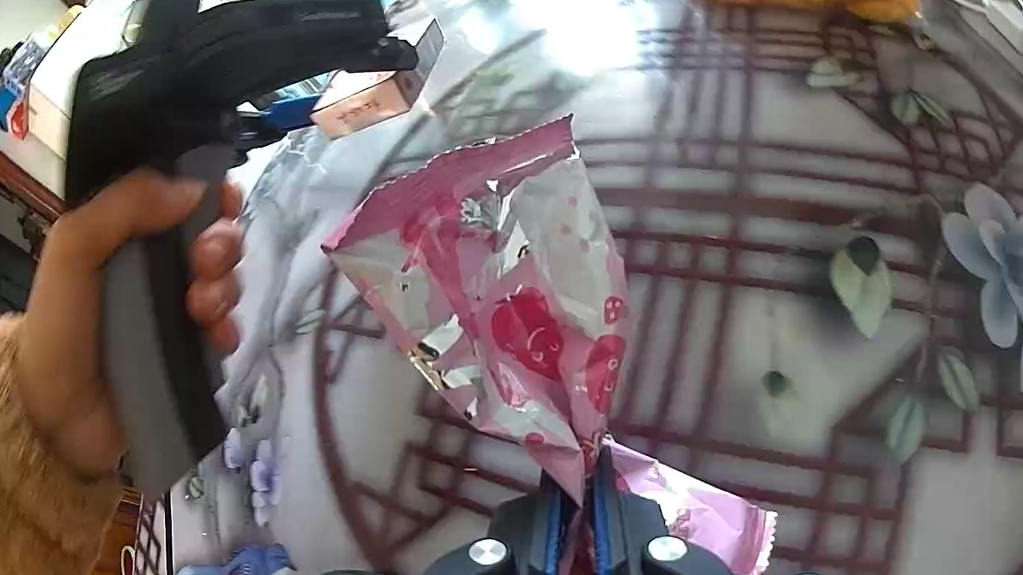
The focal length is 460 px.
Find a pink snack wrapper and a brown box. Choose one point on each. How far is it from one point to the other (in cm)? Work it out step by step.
Pink snack wrapper: pixel (487, 261), depth ≈ 9.8 cm
Brown box: pixel (354, 102), depth ≈ 19.5 cm
Offset in the image plane ≈ 14.4 cm
Depth offset = 19.5 − 9.8 = 9.7 cm
Total distance = √(offset in the image plane² + depth offset²) = √(14.4² + 9.7²) = 17.4 cm
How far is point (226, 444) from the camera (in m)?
0.251
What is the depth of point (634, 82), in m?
0.236
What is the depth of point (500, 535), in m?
0.085
